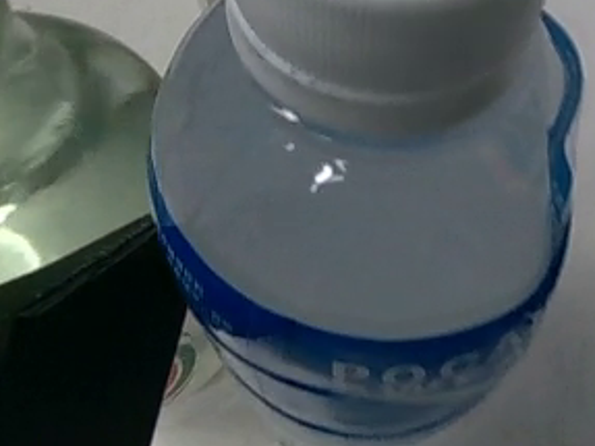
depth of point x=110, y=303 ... 12.1 cm.
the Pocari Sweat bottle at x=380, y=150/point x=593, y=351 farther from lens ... Point x=593, y=351.
